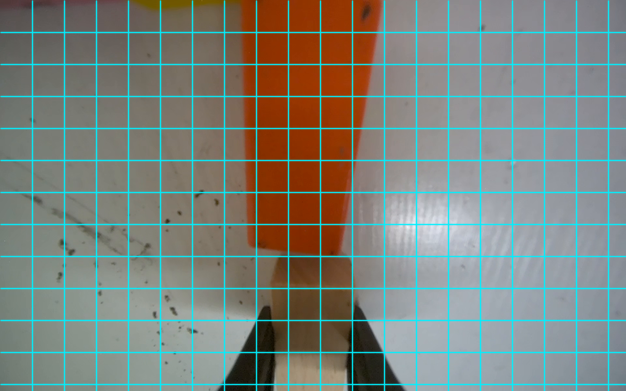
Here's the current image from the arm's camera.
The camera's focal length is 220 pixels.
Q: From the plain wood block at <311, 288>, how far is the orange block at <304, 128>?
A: 47 mm
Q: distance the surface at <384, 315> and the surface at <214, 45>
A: 111 mm
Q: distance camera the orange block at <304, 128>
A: 53 mm
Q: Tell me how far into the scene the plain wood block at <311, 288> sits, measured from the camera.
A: 70 mm
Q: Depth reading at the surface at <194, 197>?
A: 78 mm
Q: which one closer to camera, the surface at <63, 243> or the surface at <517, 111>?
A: the surface at <517, 111>
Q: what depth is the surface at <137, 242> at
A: 88 mm
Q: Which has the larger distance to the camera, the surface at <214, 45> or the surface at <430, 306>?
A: the surface at <430, 306>
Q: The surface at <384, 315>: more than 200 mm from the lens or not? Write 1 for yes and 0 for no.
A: 0
